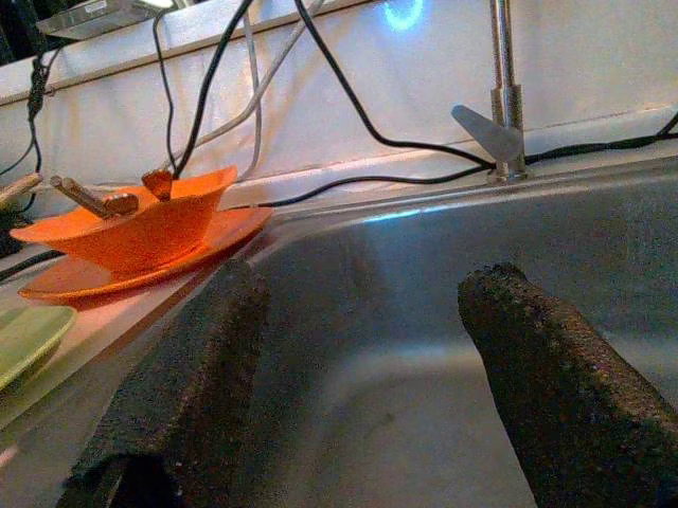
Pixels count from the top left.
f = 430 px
> Let me know the depth of pixel (657, 90). Roughly is fine.
Around 41 centimeters.
> Let me know the depth of pixel (322, 466). Roughly is fine.
Around 36 centimeters.
> Let me know the depth of pixel (455, 186). Roughly is fine.
Around 44 centimeters.
> Let me know the depth of pixel (668, 232). Roughly is fine.
Around 35 centimeters.
> Let me know the depth of pixel (242, 382). Roughly is fine.
Around 8 centimeters.
> Let me know the depth of pixel (166, 186). Roughly is fine.
Around 31 centimeters.
> Distance of pixel (302, 231) from the lens? Roughly is fine.
Around 42 centimeters.
> Please compute the straight-line distance between pixel (668, 232) and pixel (455, 186). Roughly is fine.
Around 19 centimeters.
